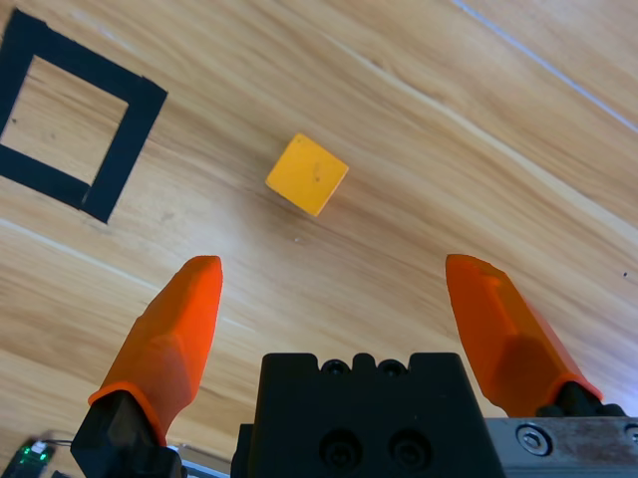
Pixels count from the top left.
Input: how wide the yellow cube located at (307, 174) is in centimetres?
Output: about 4.1 cm
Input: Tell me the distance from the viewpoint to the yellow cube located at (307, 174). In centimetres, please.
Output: about 25.0 cm
